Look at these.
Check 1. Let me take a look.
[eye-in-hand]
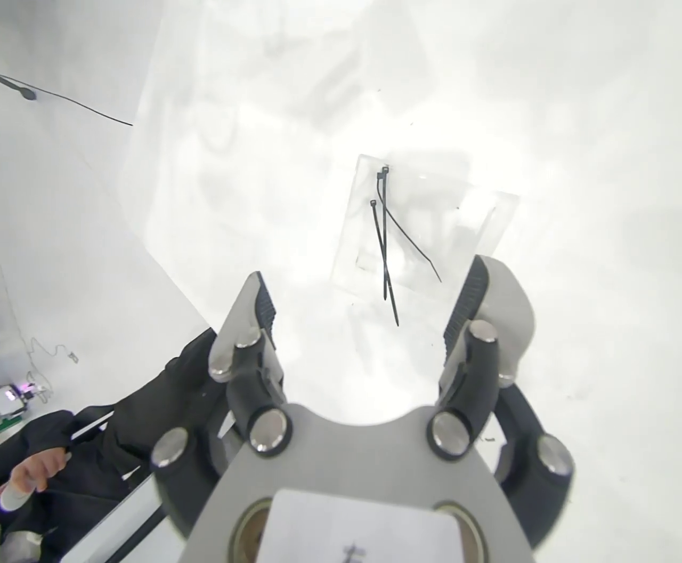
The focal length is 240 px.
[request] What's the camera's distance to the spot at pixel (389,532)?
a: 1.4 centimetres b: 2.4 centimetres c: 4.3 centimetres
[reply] c
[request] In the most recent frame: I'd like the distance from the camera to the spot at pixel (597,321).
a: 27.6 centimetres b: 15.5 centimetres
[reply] b
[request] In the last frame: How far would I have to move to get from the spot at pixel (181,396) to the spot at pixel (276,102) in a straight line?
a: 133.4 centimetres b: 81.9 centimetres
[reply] b
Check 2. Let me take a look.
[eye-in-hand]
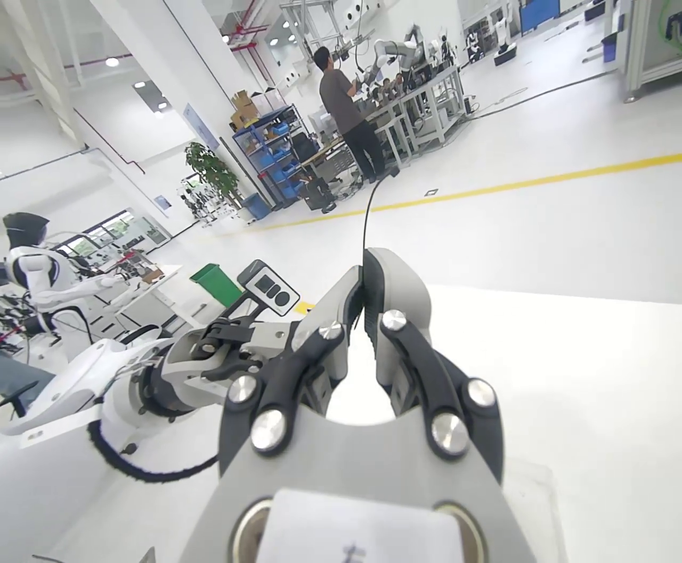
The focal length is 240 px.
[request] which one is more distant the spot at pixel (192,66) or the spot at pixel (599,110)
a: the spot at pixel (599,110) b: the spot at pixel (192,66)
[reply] b
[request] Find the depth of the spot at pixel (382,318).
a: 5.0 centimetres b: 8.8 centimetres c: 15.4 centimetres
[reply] b
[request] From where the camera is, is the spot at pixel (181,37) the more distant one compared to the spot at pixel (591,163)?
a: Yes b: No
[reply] a
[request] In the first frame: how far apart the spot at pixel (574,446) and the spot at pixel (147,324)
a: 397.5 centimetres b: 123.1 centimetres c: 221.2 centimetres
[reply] c
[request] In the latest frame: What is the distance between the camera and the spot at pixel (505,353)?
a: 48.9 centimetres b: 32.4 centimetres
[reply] b
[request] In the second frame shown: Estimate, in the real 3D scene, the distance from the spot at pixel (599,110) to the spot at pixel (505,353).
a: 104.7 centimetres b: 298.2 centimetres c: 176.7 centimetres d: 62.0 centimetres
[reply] b
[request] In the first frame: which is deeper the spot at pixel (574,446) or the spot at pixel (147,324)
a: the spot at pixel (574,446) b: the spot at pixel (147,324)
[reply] b
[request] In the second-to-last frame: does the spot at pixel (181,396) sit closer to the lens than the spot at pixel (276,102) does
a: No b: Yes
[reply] a
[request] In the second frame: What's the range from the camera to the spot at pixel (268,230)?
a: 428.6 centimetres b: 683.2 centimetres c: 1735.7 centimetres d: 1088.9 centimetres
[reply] a
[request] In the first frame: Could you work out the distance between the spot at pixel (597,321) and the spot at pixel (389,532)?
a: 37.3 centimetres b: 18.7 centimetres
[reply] b
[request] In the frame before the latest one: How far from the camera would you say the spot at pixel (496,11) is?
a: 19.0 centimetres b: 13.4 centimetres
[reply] b
